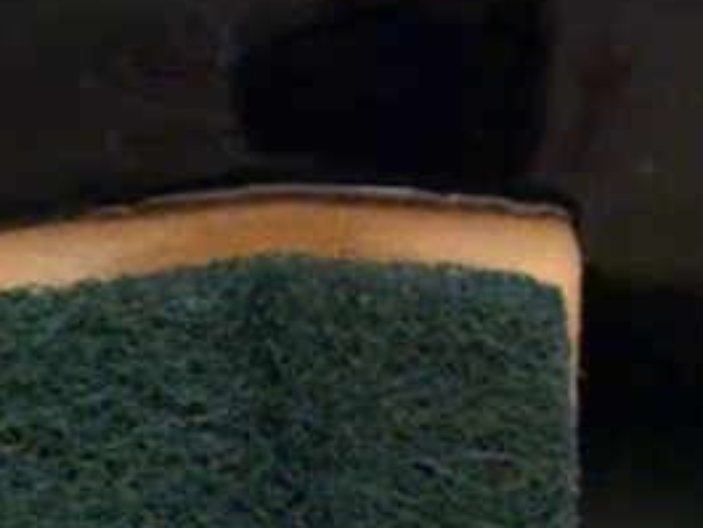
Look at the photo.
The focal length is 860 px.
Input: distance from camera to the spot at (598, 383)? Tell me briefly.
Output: 0.093 m.
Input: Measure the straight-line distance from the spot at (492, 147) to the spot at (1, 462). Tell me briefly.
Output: I'd say 0.053 m.
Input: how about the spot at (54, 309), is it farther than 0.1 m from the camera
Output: Nope.
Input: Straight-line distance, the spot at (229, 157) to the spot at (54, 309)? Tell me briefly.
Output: It's about 0.026 m.
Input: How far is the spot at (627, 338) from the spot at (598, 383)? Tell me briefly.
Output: Around 0.006 m.
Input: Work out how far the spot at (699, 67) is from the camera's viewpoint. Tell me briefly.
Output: I'd estimate 0.087 m.
